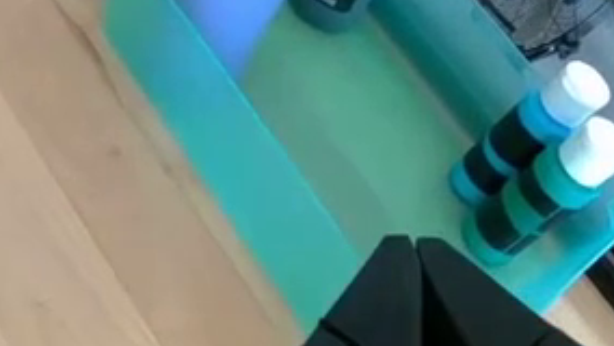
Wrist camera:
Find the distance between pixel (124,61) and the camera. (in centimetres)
Roughly 35.0 cm.
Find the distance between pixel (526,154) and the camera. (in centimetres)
Roughly 35.7 cm.
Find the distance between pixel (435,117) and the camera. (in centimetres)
Roughly 43.0 cm.
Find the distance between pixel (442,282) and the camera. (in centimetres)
Roughly 8.7 cm.
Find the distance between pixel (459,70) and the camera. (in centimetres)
Roughly 42.9 cm.
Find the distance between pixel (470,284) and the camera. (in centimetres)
Roughly 8.5 cm.
